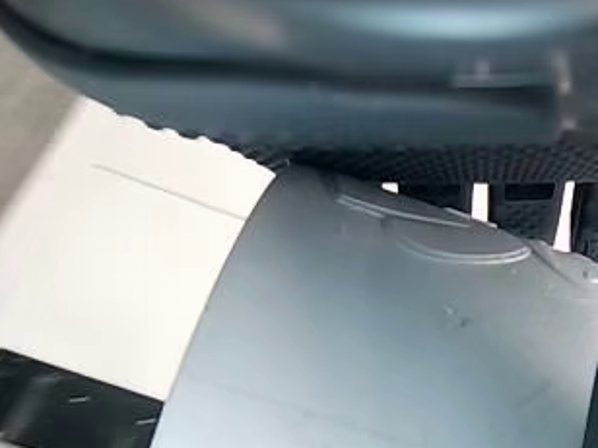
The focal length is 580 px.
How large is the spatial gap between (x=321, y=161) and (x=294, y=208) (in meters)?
0.011

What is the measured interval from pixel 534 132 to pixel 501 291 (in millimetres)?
23

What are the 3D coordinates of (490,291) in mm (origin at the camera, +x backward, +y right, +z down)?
(-74, 25, 9)

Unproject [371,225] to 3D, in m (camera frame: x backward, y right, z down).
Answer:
(-0.082, 0.010, 0.000)

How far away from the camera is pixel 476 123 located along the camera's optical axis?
62mm

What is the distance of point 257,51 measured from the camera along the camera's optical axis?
62 mm

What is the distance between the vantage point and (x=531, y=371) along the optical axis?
6.8 cm

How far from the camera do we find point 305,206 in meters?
0.085

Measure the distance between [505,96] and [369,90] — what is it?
0.53 inches

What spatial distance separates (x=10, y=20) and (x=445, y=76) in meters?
0.044

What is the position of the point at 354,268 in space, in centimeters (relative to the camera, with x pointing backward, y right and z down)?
(-7.8, 0.7, 0.6)

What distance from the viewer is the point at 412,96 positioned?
6.0cm

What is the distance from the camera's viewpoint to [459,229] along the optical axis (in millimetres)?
82

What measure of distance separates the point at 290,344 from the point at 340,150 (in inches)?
1.22

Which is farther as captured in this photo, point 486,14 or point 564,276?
point 564,276

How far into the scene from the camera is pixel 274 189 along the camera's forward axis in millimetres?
87

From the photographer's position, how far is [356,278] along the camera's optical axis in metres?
0.077

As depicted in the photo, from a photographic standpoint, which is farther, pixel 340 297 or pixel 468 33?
pixel 340 297

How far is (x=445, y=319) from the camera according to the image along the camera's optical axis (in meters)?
0.073

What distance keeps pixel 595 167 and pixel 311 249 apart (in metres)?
0.041
